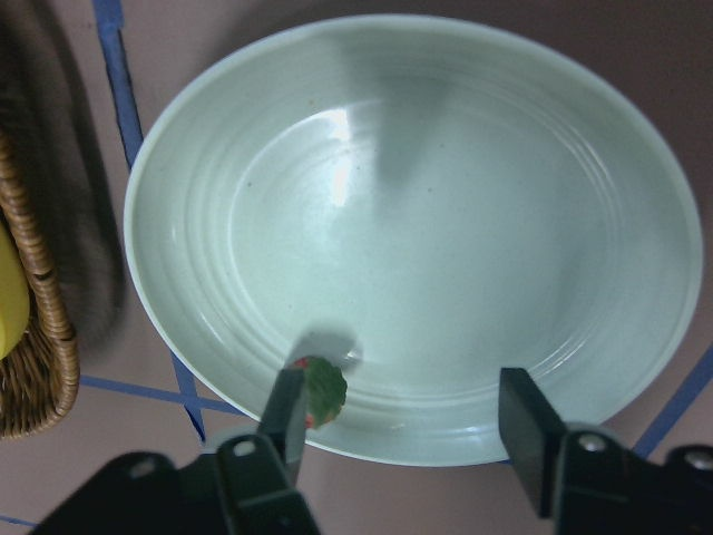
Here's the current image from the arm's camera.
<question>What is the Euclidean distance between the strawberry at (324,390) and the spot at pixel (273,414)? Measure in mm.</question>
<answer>101mm</answer>
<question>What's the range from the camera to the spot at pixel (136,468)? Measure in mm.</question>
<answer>98mm</answer>
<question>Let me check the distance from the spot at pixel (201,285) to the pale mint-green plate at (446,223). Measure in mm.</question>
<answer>102mm</answer>
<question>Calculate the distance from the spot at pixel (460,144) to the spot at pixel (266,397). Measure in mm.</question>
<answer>151mm</answer>
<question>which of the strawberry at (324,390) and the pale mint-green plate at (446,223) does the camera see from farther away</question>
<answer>the strawberry</answer>
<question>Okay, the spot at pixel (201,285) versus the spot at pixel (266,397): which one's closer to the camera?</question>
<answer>the spot at pixel (201,285)</answer>
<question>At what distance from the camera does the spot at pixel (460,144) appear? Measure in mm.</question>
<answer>164mm</answer>
